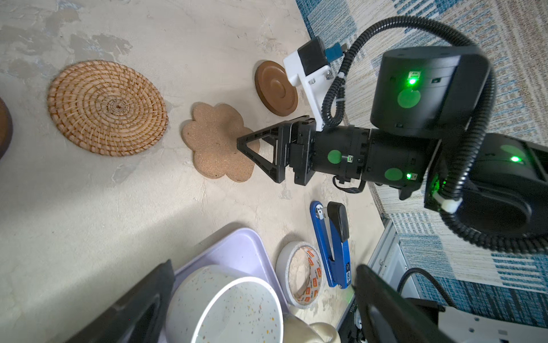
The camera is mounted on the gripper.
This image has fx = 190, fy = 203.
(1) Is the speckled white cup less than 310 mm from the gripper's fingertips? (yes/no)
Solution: yes
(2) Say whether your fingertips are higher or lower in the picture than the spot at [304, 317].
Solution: higher
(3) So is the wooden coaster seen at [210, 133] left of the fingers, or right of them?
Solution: left
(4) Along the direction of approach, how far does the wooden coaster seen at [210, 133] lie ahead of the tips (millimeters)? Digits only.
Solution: 212
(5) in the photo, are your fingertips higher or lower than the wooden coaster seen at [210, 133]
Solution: lower
